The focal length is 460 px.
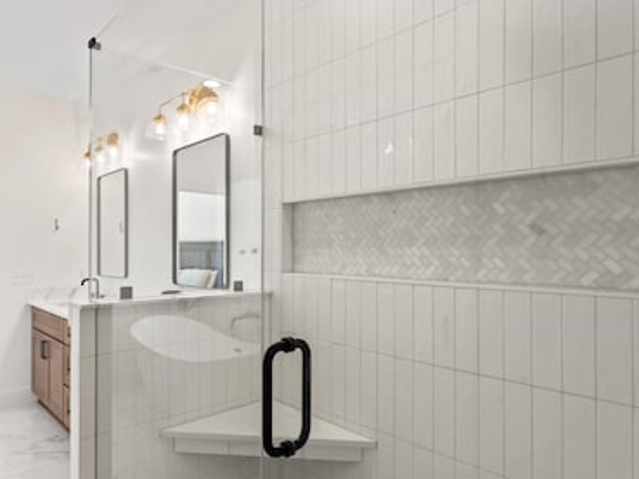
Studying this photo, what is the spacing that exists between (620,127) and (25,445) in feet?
11.1

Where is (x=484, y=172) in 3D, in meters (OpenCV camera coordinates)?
(0.48, -0.21, 1.55)

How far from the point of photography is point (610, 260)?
135 cm

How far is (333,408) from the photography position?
1.90 m

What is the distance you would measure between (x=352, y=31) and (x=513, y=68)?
67cm

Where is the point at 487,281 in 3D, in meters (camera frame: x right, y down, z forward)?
(0.50, 0.13, 1.58)

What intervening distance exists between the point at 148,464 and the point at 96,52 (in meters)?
1.87

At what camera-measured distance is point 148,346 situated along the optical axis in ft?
5.65

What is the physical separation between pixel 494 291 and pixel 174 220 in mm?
1148

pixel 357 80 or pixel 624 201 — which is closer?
pixel 624 201

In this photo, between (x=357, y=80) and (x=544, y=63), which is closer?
(x=544, y=63)

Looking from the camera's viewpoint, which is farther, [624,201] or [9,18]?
[9,18]

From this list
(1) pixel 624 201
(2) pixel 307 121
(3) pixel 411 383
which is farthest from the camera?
(2) pixel 307 121

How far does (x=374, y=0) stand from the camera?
5.93 ft

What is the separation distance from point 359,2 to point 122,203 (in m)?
1.28

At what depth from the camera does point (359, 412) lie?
6.04 ft

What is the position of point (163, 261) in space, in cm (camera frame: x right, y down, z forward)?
(-63, 9, 178)

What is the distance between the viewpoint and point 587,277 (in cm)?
138

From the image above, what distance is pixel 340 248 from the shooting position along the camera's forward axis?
1982 millimetres

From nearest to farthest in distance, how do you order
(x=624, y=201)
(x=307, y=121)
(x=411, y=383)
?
(x=624, y=201)
(x=411, y=383)
(x=307, y=121)

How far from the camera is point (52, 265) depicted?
144 inches

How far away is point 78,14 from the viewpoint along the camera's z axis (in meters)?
2.42

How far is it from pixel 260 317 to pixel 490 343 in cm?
78
